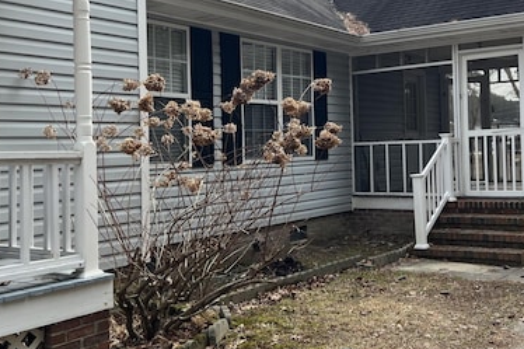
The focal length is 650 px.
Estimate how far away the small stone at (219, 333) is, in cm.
492.2
